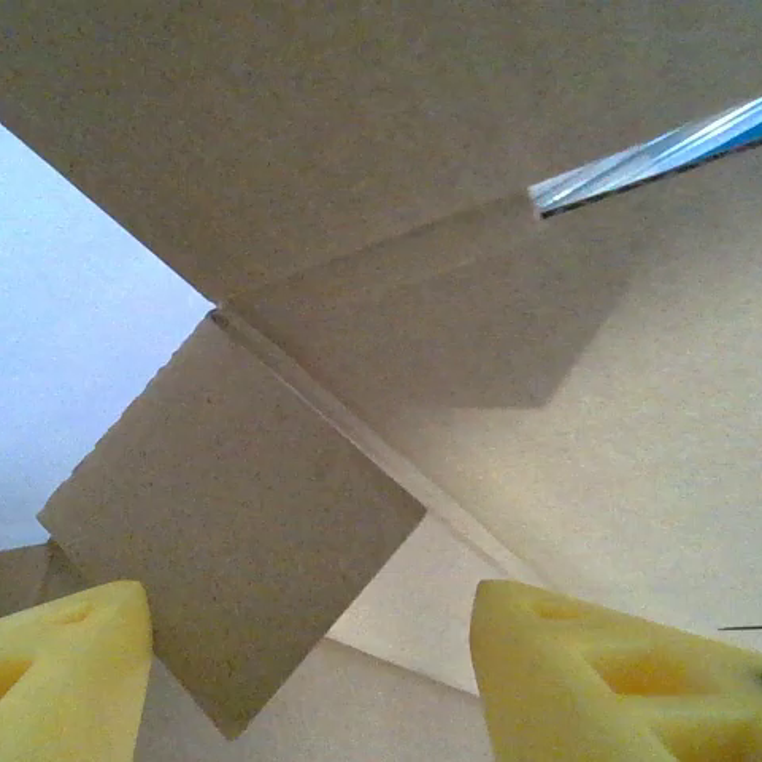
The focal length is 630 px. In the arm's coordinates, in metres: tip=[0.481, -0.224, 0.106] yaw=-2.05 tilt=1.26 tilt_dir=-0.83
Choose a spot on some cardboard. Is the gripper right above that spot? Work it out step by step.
Cardboard: pixel (223, 496)
Spot straight below the gripper: (309, 612)
Gap right in the image ≈ -0.015 m
Gap up in the image ≈ 0.015 m
Image right, in the arm's axes = (cos(yaw), sin(yaw)) = (cos(-2.05), sin(-2.05)) = (-0.461, -0.887)
Image up, in the arm's axes = (-sin(yaw), cos(yaw)) = (0.887, -0.461)
Move = gap right * image right + gap up * image up = -0.015 * (-0.461, -0.887) + 0.015 * (0.887, -0.461) = (0.020, 0.006) m
Target = tip + move = (0.481, -0.224) + (0.020, 0.006) = (0.501, -0.218) m
Distance to move = sqrt(0.020^2 + 0.006^2) = 0.021 m
Lined up (within 0.02 m)? 0.021 >= 0.02, so no
